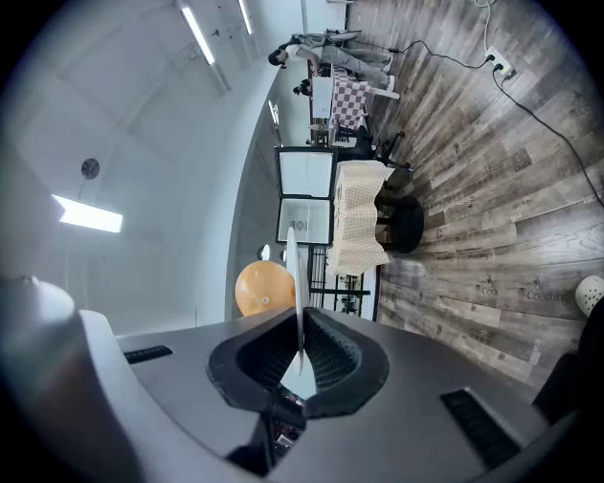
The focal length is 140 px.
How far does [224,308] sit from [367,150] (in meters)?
2.68

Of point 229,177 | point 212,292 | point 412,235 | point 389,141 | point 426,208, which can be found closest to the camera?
point 426,208

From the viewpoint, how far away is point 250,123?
7.740ft

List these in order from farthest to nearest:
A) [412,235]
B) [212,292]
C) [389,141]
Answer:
1. [212,292]
2. [389,141]
3. [412,235]

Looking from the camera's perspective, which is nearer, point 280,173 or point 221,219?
point 280,173

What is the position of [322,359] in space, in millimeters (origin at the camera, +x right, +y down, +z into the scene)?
(13, 75, 77)

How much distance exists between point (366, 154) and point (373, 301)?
5.808ft

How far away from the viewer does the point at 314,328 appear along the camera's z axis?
0.09 meters

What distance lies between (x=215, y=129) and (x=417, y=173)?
12.249 feet

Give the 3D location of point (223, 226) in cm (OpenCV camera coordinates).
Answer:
(-122.2, -23.6, 208.5)

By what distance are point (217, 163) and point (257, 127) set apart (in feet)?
3.55

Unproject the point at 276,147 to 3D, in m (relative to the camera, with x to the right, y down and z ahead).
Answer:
(-0.186, -0.676, 0.925)

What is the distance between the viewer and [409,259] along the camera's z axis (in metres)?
1.19

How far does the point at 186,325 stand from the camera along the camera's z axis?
5.926ft

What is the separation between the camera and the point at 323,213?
1.42m

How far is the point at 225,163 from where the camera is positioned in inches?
88.74

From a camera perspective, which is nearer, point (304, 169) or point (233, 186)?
point (304, 169)

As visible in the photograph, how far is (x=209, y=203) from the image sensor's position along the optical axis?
215.2 cm

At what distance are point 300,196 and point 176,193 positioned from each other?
263.7cm

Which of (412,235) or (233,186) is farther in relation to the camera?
(233,186)

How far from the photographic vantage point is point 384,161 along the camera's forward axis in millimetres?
1300

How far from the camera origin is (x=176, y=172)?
2.23 metres
